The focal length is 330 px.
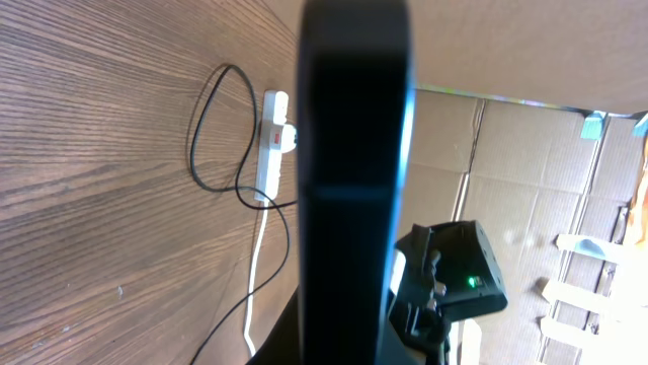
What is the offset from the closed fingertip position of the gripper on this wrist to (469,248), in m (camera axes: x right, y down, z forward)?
(0.110, 0.016, 0.151)

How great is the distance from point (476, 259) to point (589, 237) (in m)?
0.891

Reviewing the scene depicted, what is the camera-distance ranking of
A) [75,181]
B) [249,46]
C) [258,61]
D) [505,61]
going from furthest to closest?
[505,61], [258,61], [249,46], [75,181]

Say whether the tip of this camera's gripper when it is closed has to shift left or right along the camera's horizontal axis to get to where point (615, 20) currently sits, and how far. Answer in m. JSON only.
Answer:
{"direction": "right", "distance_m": 0.352}

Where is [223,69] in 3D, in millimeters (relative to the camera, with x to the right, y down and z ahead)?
(-140, -156, 453)

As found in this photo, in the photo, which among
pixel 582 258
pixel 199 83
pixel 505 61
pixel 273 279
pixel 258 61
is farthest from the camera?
pixel 582 258

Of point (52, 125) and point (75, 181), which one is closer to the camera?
point (52, 125)

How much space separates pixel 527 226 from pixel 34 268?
104.3 centimetres

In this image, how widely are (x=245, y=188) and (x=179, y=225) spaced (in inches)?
6.68

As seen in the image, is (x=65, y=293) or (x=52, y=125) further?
(x=65, y=293)

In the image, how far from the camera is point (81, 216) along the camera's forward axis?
0.939 ft

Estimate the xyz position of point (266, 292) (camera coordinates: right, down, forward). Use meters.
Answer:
(-0.141, 0.266, 0.801)

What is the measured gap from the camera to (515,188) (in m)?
0.923

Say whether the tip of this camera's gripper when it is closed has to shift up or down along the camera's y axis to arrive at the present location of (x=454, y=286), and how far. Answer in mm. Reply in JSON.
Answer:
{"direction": "down", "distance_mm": 45}

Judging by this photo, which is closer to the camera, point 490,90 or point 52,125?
point 52,125

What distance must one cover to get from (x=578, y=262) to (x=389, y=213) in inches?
44.08

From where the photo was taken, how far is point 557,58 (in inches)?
21.16

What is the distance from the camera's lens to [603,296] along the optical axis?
0.893 metres

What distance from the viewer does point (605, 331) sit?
2.954ft

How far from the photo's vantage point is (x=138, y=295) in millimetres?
372

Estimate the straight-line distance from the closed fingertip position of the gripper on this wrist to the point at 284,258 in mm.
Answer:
801

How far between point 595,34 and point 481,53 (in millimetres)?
172

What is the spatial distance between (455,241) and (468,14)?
35.5 cm

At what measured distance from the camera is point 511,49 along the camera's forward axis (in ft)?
1.778

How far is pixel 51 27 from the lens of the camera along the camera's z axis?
236 millimetres

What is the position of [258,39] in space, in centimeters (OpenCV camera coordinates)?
(-10.7, -23.2, 53.0)

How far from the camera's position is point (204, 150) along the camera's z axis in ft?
1.460
